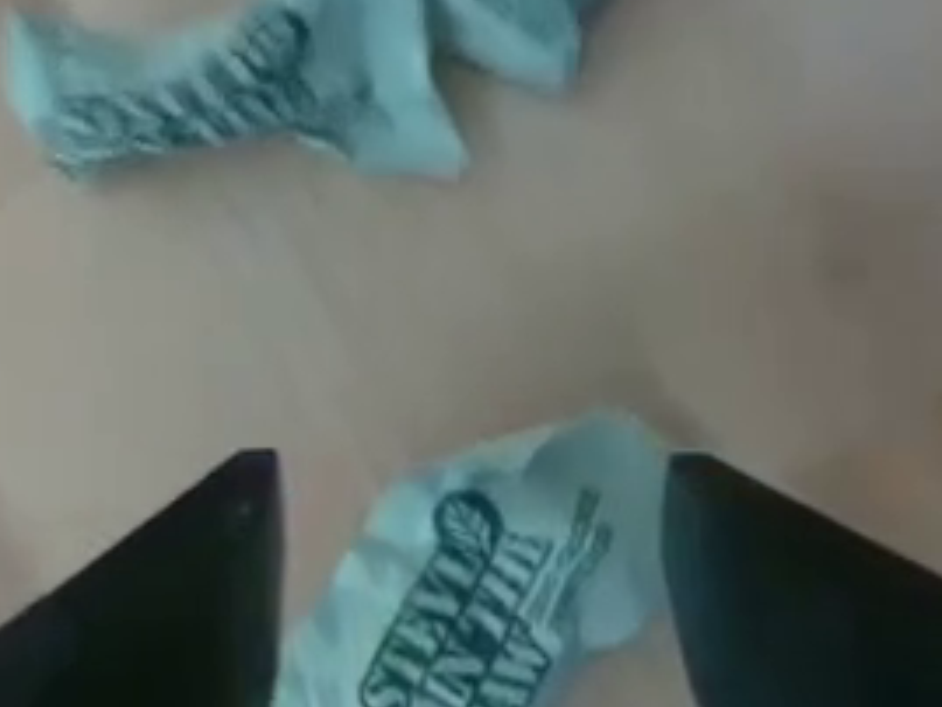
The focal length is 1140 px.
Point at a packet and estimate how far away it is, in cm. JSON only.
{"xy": [499, 568], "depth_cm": 12.8}
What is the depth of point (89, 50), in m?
0.132
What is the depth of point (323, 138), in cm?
13.3
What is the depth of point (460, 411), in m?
0.133
